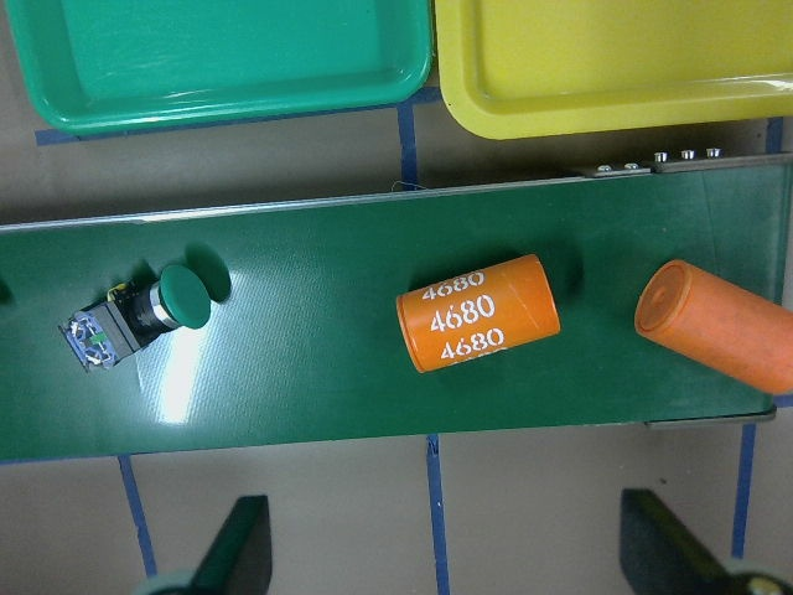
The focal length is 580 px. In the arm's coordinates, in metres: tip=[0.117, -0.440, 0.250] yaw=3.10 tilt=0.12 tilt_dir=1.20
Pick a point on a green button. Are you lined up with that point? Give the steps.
Green button: at (182, 291)
Going straight down, the gripper lands at: (432, 344)
Offset right in the image ≈ -0.140 m
Offset up in the image ≈ 0.026 m
Image right, in the arm's axes = (cos(yaw), sin(yaw)) = (cos(3.10), sin(3.10)) = (-0.999, 0.042)
Image up, in the arm's axes = (-sin(yaw), cos(yaw)) = (-0.042, -0.999)
Move = offset right × image right + offset up × image up = -0.140 × (-0.999, 0.042) + 0.026 × (-0.042, -0.999) = (0.139, -0.032) m
Target = tip + move = (0.117, -0.440) + (0.139, -0.032) = (0.256, -0.472) m
Length of the move = √(0.139² + (-0.032)²) = 0.143 m
Lined up (within 0.02 m)? 0.143 ≥ 0.02, so no
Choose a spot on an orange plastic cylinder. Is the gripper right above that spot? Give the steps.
Orange plastic cylinder: at (488, 310)
Going straight down, the gripper lands at: (432, 344)
Offset right in the image ≈ 0.029 m
Offset up in the image ≈ 0.018 m
Image right, in the arm's axes = (cos(yaw), sin(yaw)) = (cos(3.10), sin(3.10)) = (-0.999, 0.042)
Image up, in the arm's axes = (-sin(yaw), cos(yaw)) = (-0.042, -0.999)
Move = offset right × image right + offset up × image up = 0.029 × (-0.999, 0.042) + 0.018 × (-0.042, -0.999) = (-0.030, -0.017) m
Target = tip + move = (0.117, -0.440) + (-0.030, -0.017) = (0.087, -0.457) m
Length of the move = √((-0.030)² + (-0.017)²) = 0.034 m
Lined up (within 0.02 m)? 0.034 ≥ 0.02, so no
